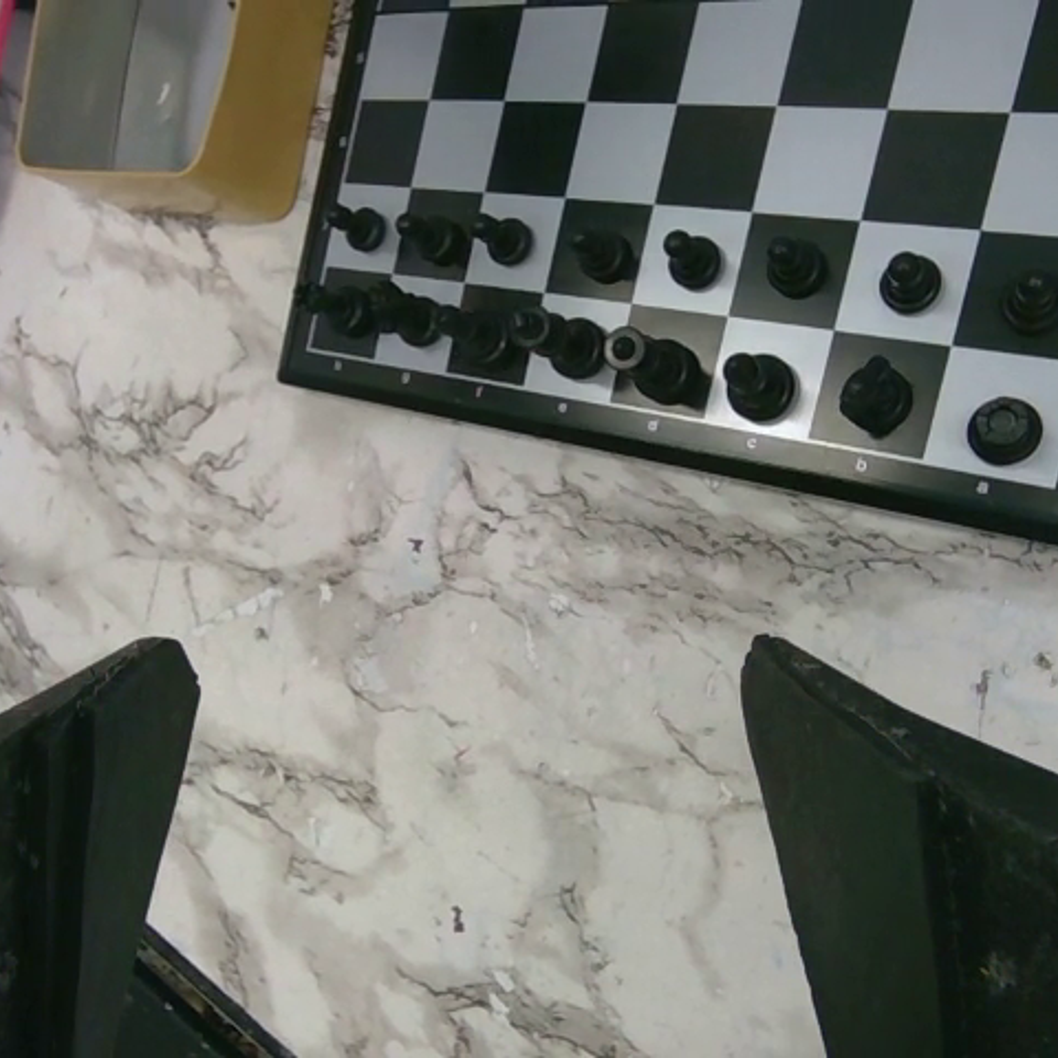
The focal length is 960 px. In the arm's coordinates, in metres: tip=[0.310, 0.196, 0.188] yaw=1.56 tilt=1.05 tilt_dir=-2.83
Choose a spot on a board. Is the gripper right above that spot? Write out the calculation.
Board: pixel (975, 133)
Spot straight below the gripper: (746, 639)
Offset right in the image ~ 0.073 m
Offset up in the image ~ 0.137 m
Image right, in the arm's axes = (cos(yaw), sin(yaw)) = (cos(1.56), sin(1.56)) = (0.011, 1.000)
Image up, in the arm's axes = (-sin(yaw), cos(yaw)) = (-1.000, 0.011)
Move = offset right * image right + offset up * image up = 0.073 * (0.011, 1.000) + 0.137 * (-1.000, 0.011) = (-0.136, 0.075) m
Goal = tip + move = (0.310, 0.196) + (-0.136, 0.075) = (0.174, 0.271) m
Length of the move = sqrt((-0.136)**2 + 0.075**2) = 0.155 m
Lined up (within 0.02 m)? 0.155 >= 0.02, so no
